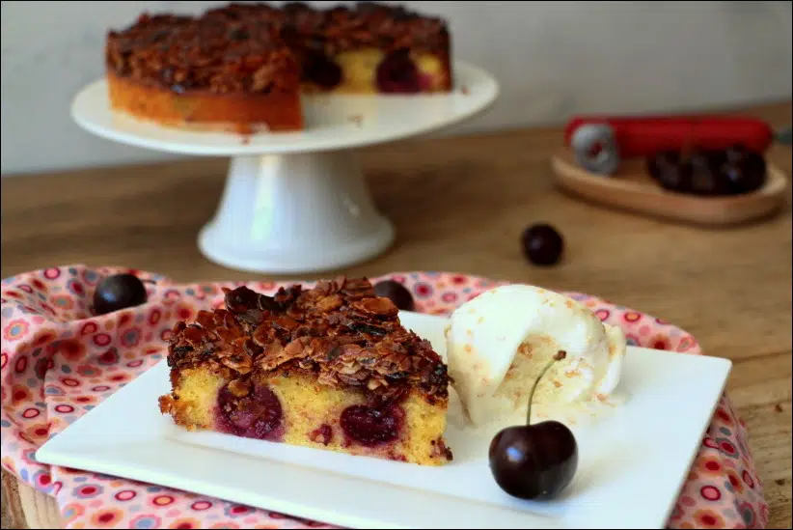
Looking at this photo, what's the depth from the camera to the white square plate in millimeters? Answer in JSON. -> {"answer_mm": 488}
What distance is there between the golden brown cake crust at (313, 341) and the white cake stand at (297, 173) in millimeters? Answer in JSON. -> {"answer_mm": 315}
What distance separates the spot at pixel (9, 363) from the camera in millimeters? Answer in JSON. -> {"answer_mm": 596}
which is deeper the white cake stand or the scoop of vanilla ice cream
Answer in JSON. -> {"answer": "white cake stand"}
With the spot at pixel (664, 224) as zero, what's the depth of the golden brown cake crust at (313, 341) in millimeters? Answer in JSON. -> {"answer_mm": -380}
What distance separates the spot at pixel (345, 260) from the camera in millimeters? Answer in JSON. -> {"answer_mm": 828}
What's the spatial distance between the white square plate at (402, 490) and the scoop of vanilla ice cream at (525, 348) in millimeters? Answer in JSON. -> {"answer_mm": 76}
